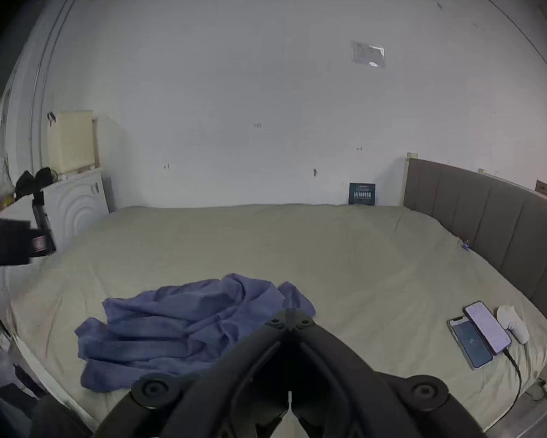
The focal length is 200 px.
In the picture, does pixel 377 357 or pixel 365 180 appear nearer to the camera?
pixel 377 357

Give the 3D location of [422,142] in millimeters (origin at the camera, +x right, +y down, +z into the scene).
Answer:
(953, -513, 966)

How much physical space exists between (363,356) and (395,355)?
6.4 centimetres

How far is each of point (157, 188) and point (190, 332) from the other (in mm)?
1222

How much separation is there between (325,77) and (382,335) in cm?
121.9

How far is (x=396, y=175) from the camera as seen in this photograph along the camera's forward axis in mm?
1067

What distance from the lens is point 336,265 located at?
528mm

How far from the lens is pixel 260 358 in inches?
2.50

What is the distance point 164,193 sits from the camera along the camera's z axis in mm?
1242

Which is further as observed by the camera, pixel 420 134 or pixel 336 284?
pixel 420 134

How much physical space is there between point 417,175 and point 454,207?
370 mm

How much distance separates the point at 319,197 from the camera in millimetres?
1171

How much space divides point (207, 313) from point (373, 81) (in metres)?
1.349

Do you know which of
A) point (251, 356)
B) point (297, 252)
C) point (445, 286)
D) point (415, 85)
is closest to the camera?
point (251, 356)

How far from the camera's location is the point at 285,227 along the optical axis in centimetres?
80.7

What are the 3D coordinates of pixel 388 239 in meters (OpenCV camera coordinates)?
(0.421, 0.072, 0.636)

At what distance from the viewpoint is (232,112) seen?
103.7 centimetres

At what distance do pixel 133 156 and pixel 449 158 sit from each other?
2.271 metres

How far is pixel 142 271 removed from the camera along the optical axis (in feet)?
1.709

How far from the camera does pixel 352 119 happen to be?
98.9 cm

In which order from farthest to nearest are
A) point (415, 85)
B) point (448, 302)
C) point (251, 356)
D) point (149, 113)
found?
point (149, 113) → point (415, 85) → point (448, 302) → point (251, 356)

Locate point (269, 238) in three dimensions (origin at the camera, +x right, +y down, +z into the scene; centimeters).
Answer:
(-1.6, 7.2, 71.6)

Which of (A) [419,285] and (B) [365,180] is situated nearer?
(A) [419,285]
